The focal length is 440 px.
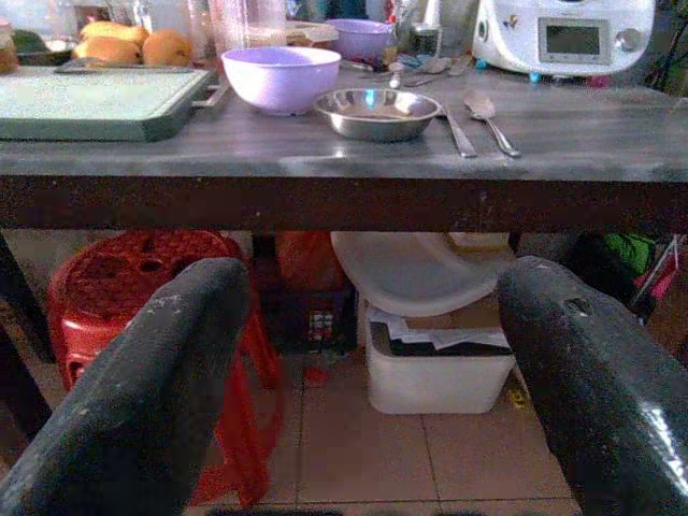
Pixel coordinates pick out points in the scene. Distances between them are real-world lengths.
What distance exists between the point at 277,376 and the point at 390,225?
66.0 centimetres

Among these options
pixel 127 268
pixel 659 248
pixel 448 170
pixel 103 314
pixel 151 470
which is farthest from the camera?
pixel 659 248

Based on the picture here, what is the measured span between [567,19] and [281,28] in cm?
48.8

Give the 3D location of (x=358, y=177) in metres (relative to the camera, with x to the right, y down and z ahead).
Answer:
(0.009, -0.074, 0.404)

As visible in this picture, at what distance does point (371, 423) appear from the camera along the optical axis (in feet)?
3.261

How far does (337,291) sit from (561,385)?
97.2cm

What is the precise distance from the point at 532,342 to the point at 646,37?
890mm

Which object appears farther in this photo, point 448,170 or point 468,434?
point 468,434

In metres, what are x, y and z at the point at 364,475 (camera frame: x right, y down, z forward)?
(0.032, 0.445, 0.890)

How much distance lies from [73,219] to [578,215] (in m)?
0.506

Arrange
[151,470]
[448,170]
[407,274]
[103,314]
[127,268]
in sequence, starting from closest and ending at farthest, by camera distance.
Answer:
1. [151,470]
2. [448,170]
3. [103,314]
4. [127,268]
5. [407,274]

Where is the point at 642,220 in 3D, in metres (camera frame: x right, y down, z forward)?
(0.308, -0.039, 0.456)

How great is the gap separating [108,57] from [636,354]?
77.6 centimetres

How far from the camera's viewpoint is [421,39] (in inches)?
33.89

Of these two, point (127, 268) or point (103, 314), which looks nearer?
point (103, 314)

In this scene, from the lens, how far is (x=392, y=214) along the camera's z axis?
0.434 meters

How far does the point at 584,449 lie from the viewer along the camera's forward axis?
0.068m

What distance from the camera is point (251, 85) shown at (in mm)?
472

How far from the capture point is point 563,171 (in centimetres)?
41.4

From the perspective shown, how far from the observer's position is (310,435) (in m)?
0.960

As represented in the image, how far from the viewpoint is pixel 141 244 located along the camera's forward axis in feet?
2.369

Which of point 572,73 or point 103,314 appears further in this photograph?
point 572,73

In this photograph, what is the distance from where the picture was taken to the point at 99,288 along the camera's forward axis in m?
0.641
